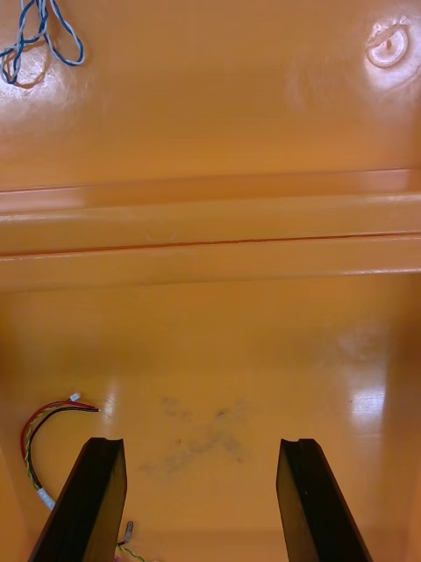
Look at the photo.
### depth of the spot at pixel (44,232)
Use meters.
0.128 meters.

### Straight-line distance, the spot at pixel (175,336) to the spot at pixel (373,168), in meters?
0.144 meters.

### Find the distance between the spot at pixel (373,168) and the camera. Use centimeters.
17.8 centimeters.

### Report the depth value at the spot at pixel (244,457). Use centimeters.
24.2 centimeters.

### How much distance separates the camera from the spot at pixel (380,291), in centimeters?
20.1 centimeters.

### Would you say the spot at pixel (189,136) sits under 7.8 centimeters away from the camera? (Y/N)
N.

